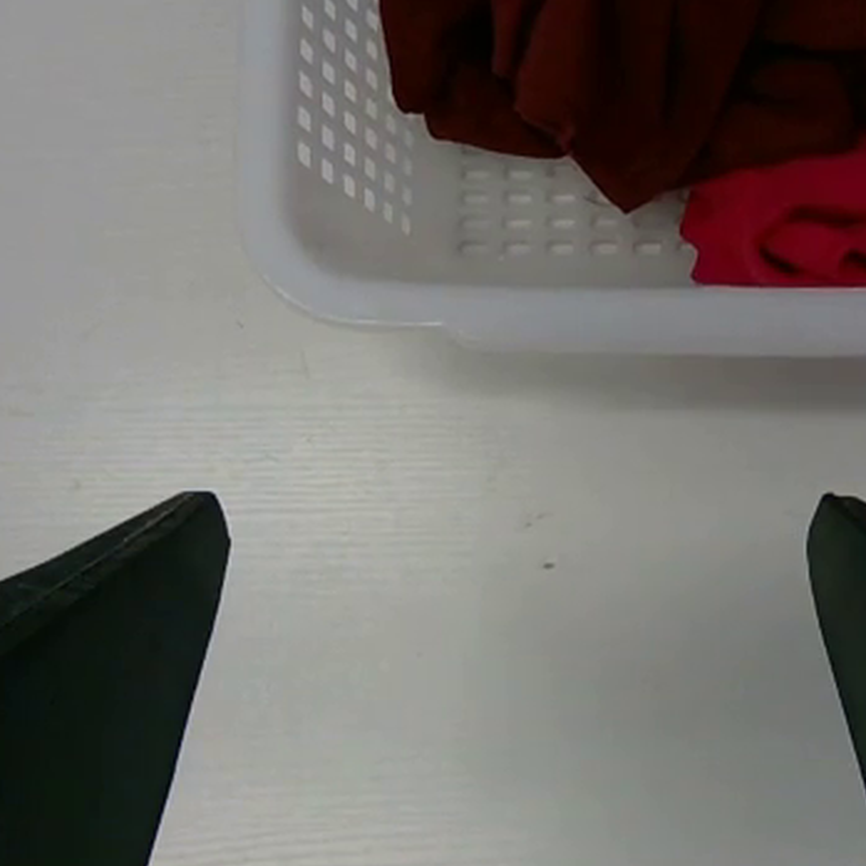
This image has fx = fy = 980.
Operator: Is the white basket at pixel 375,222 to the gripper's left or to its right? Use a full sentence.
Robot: Relative to the end effector, the white basket at pixel 375,222 falls on the left.
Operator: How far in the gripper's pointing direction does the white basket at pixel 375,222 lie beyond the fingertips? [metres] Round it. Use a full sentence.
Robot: Along where the gripper points, the separation between its tips and the white basket at pixel 375,222 is 0.16 m.
